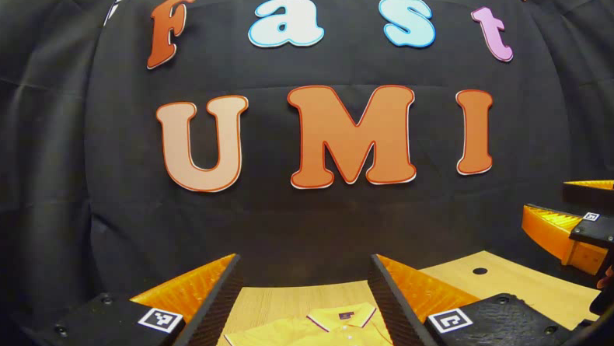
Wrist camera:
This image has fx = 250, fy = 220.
Taking depth into account, the spot at 458,218 and the black cloth wall at 313,217 are 0.505 metres apart.
Taking depth into account, the spot at 235,217 and the spot at 376,172 are 0.435 metres apart.
Taking depth into account, the spot at 382,207 and the spot at 231,102 are 0.571 metres apart.
